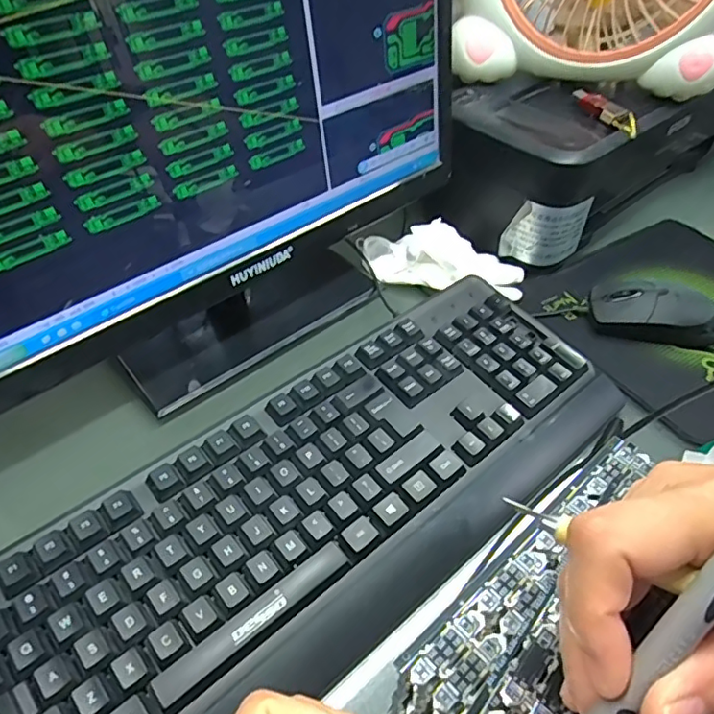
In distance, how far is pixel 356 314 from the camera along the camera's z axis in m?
0.529

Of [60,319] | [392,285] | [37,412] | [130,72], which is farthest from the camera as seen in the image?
[392,285]

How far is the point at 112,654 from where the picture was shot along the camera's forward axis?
10.94 inches

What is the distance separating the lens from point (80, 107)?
0.311 m

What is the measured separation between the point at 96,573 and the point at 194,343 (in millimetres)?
235

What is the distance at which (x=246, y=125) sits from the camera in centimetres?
38.2

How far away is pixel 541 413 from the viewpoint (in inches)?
15.79

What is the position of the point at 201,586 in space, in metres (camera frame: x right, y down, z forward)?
(-0.083, 0.122, 0.302)

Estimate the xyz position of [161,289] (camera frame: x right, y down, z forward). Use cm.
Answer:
(-13.4, -4.6, 39.0)

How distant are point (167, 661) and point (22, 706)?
2.54 inches

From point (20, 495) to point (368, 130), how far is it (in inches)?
18.44

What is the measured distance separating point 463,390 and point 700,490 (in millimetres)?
240

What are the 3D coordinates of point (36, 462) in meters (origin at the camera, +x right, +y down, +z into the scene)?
(-0.230, 0.076, 0.409)

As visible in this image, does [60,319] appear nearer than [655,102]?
Yes

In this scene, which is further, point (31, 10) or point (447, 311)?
point (447, 311)

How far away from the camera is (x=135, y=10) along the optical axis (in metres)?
0.309

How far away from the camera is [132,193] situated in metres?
0.350

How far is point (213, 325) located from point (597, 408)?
0.324 m

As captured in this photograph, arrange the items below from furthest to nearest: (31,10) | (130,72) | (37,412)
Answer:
(37,412)
(130,72)
(31,10)

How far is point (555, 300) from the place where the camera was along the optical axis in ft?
1.725

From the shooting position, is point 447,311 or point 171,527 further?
point 447,311

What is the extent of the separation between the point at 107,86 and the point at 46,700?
31.4 centimetres

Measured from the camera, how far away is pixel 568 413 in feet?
1.340
